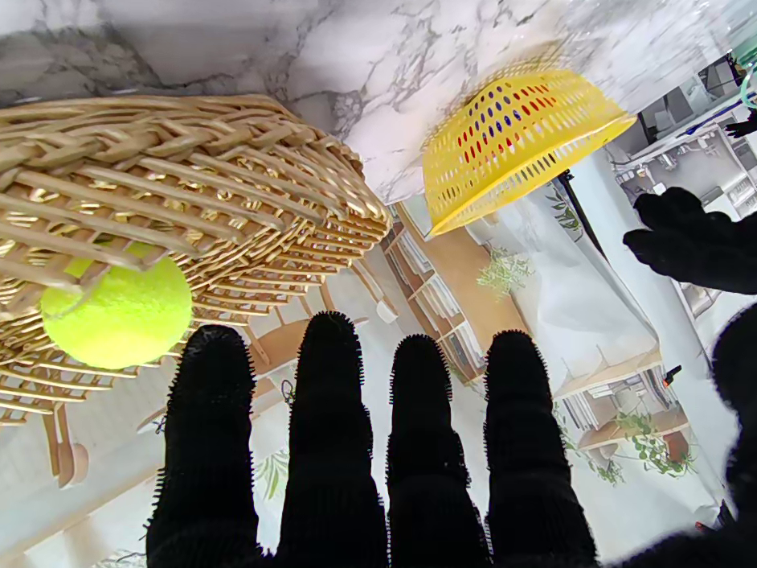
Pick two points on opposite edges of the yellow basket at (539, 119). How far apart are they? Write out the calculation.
Real size ≈ 15.7 cm
Opposite edges: (426, 193), (592, 84)
Size in pixels = √((592 - 426)² + (193 - 84)²) = 199 px
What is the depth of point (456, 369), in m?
0.97
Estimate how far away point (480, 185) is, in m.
0.31
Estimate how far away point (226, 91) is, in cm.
18.6
